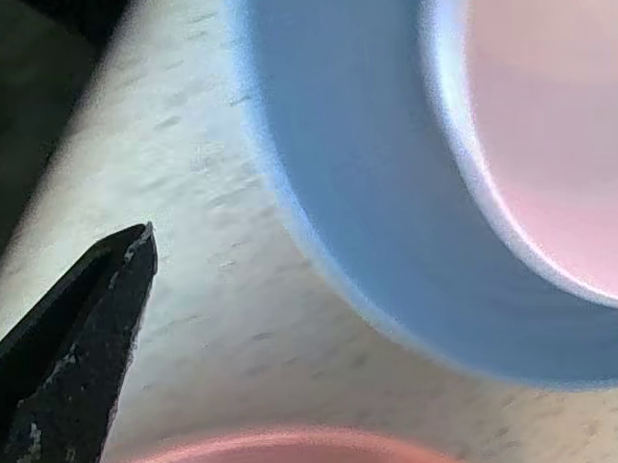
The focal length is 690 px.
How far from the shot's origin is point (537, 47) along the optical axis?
0.528 feet

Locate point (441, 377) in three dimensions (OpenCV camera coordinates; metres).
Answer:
(0.038, 0.042, 0.192)

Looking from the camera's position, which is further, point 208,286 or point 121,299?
point 208,286

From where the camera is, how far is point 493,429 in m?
0.202

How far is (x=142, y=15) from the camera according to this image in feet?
0.488

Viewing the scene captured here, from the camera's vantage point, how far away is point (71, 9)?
14.3cm

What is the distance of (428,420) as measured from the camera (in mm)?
194

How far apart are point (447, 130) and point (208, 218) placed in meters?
0.058

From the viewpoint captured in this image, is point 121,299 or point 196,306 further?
point 196,306

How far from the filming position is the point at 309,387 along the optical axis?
182 millimetres

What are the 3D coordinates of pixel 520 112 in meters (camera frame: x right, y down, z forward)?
(0.051, -0.028, 0.164)

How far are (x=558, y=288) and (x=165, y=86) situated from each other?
108mm

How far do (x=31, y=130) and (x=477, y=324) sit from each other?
111mm

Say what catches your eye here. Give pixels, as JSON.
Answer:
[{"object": "blue-grey plate", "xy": [342, 169]}]

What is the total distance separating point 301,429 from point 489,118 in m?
0.095

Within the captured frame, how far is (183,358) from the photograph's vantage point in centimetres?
17.1

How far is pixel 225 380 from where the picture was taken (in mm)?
176
